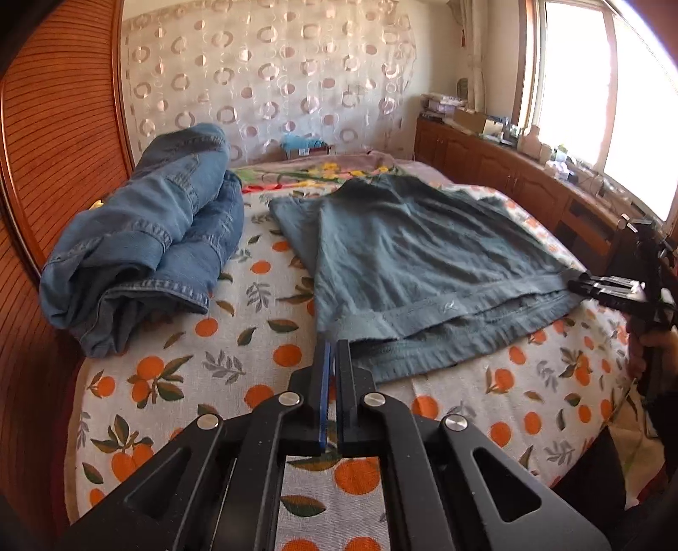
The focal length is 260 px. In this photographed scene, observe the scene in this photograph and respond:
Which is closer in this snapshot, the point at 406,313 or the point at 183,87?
the point at 406,313

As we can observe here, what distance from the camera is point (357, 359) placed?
183 mm

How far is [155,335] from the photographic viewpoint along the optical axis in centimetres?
18.7

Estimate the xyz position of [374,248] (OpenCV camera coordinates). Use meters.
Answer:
(0.043, -0.040, 0.274)

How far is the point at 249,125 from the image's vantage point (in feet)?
5.18

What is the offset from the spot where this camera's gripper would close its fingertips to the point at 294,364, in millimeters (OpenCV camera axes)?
(-27, 21, 49)

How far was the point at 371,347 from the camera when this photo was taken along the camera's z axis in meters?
0.19

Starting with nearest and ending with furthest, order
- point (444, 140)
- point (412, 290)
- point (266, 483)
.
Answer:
point (266, 483)
point (412, 290)
point (444, 140)

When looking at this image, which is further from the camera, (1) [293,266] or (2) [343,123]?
(2) [343,123]

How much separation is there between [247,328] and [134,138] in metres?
2.11

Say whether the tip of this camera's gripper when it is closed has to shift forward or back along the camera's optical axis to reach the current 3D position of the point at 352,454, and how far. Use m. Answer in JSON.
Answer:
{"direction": "back", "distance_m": 0.065}

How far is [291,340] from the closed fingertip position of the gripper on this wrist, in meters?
0.07

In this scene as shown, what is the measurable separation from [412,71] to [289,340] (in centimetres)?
229.2

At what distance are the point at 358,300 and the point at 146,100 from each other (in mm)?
2101

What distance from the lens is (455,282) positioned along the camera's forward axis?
0.25 m

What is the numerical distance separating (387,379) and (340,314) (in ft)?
0.21

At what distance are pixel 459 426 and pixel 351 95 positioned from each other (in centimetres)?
212.4

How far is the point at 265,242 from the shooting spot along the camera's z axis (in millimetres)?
289

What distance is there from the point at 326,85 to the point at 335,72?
125 mm

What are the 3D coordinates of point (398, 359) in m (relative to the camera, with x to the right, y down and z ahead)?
(0.047, 0.054, 0.183)

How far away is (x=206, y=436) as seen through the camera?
59mm

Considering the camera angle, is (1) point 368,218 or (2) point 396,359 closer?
(2) point 396,359

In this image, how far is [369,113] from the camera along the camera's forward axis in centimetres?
171.0

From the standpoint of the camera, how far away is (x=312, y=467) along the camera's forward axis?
0.417ft

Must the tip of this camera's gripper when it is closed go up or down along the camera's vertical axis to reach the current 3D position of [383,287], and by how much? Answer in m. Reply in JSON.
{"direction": "up", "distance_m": 0.033}

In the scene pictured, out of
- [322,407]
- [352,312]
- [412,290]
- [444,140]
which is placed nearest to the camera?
[322,407]

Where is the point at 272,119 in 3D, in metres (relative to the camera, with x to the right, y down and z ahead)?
(-0.440, -1.209, 1.600)
